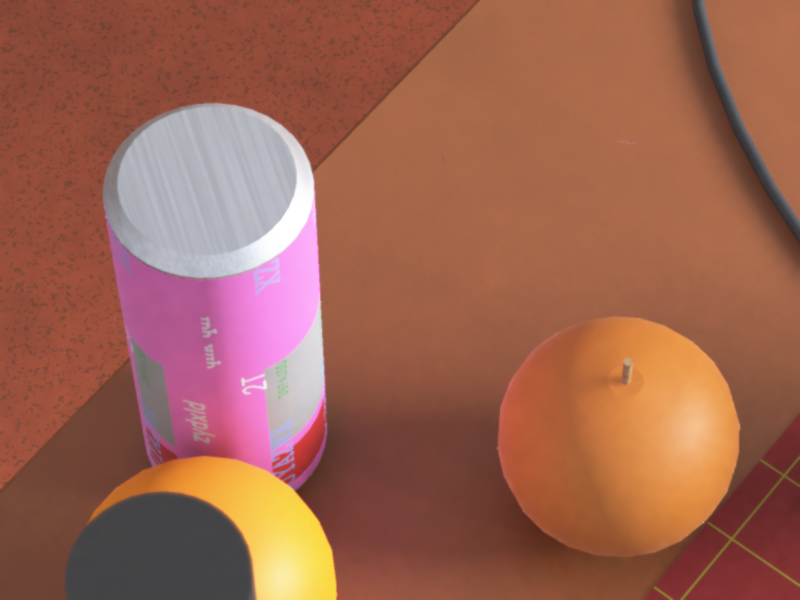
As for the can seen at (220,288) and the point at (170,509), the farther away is the can seen at (220,288).
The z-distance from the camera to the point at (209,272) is 657 mm.
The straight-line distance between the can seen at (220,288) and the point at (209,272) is 7 mm.
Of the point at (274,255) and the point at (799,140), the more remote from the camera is the point at (799,140).
